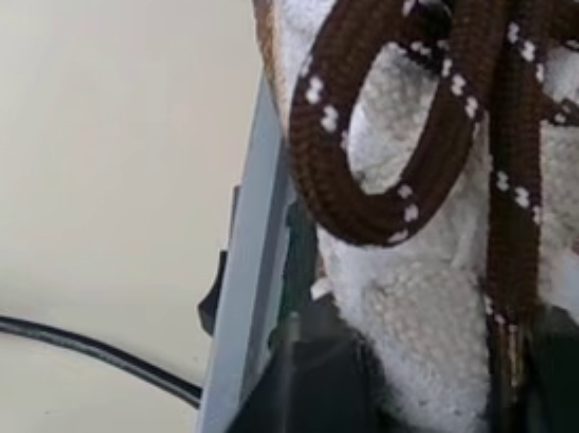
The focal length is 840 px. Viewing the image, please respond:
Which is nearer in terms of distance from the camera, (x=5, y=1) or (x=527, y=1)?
(x=527, y=1)

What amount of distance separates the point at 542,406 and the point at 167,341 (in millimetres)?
153

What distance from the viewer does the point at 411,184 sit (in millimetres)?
73

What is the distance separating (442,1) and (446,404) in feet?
0.13

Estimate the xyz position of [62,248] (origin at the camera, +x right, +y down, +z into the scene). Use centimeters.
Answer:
(-6.1, 0.9, 23.1)

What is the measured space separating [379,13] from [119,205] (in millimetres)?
173

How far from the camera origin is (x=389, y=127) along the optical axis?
0.269 feet

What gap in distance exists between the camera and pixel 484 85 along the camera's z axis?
0.251ft

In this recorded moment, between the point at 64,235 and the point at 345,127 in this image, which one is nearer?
the point at 345,127

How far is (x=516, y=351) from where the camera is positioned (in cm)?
7.5

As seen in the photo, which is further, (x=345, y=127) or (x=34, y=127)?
(x=34, y=127)

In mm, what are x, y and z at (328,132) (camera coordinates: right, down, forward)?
(3, -7, 70)

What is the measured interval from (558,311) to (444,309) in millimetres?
14

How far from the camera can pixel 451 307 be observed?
76 millimetres

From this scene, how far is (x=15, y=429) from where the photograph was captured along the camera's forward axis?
20.6 cm

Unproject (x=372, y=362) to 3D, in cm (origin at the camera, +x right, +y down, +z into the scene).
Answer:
(0.8, 1.3, 7.6)

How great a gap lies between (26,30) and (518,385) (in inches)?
9.43

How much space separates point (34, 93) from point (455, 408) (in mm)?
216

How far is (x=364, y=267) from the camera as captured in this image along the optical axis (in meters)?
0.08

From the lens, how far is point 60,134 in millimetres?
253

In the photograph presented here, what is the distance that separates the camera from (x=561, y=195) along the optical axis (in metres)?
0.09

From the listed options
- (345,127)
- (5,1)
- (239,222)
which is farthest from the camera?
(5,1)

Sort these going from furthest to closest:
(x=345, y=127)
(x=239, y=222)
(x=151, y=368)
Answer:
1. (x=151, y=368)
2. (x=239, y=222)
3. (x=345, y=127)
